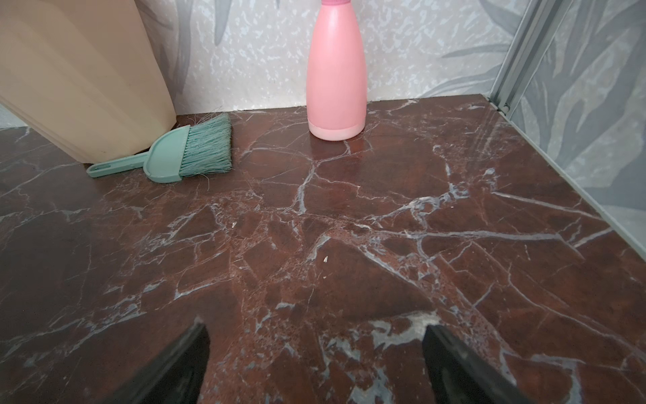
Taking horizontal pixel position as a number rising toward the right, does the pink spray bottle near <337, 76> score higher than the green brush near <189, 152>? yes
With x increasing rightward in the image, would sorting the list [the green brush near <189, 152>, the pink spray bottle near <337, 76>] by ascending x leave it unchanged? yes
